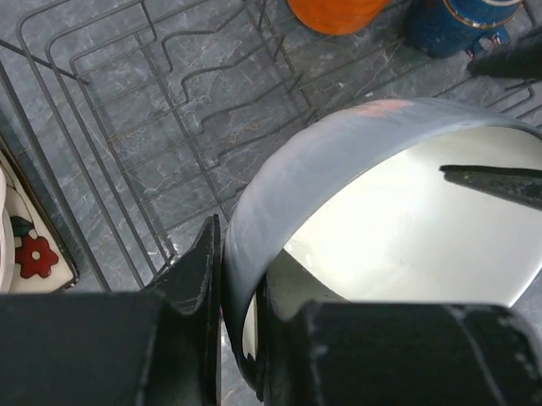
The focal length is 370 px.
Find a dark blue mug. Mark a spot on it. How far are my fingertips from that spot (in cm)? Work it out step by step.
Where the fingertips would meet: pixel (241, 226), depth: about 14.9 cm
Dark blue mug: pixel (463, 8), depth: about 26.4 cm
Ahead = object depth - fingertip depth = 26.4 - 14.9 = 11.5 cm
Right of the fingertips: about 15.9 cm
Down from the fingertips: about -14.3 cm
Total distance = sqrt(ahead^2 + right^2 + down^2) = sqrt(11.5^2 + 15.9^2 + (-14.3)^2) = 24.3 cm
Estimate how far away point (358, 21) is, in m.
0.306
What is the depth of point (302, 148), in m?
0.105
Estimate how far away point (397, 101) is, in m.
0.107
